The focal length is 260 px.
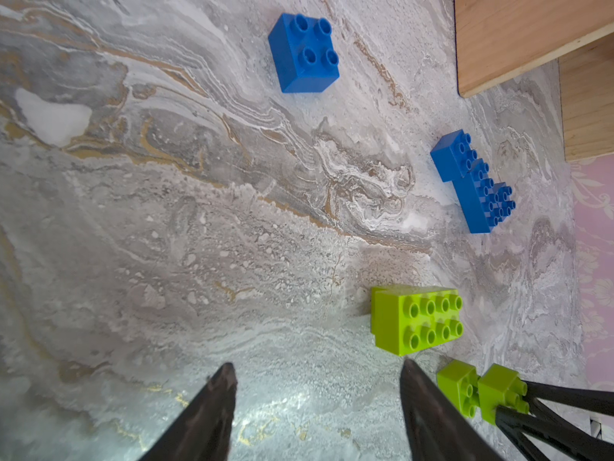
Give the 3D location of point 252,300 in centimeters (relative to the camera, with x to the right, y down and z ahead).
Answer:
(-2.9, 3.5, 14.1)

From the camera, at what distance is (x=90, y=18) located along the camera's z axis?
111 mm

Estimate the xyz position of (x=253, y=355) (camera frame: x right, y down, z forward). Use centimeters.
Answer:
(-2.8, 6.2, 14.0)

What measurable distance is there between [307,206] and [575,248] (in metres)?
0.632

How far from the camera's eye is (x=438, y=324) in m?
0.163

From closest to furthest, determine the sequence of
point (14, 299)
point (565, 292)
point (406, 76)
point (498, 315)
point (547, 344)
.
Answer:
point (14, 299) < point (406, 76) < point (498, 315) < point (547, 344) < point (565, 292)

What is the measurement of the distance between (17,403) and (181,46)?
0.492 feet

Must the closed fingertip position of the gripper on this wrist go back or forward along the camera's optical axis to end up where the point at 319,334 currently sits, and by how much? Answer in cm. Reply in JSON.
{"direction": "forward", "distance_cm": 6.6}

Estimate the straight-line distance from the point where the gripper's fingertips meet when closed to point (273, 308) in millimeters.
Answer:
57

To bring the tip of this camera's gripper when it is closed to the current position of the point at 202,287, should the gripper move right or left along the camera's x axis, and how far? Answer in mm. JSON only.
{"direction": "left", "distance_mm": 56}

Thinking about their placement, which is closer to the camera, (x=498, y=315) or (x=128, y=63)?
(x=128, y=63)

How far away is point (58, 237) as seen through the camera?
0.339 feet

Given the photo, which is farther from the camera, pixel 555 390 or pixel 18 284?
pixel 555 390

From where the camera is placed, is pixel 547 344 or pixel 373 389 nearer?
pixel 373 389

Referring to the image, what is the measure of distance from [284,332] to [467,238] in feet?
0.718

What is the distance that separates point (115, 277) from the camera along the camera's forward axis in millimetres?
112

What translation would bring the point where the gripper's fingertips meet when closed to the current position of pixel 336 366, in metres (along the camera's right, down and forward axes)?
(0.015, 0.034, 0.072)

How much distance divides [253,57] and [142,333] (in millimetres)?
143

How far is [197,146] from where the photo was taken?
0.429 feet

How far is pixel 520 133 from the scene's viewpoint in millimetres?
358

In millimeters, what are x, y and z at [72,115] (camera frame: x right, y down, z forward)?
(-93, -43, 107)

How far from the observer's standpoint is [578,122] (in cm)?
45.1

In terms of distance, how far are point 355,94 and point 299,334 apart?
0.160 metres

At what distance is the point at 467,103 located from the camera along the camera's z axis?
0.278 metres

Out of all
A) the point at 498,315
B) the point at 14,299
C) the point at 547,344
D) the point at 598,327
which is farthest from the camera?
the point at 598,327

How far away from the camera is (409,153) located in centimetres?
21.9

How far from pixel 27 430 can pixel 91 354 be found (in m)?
0.026
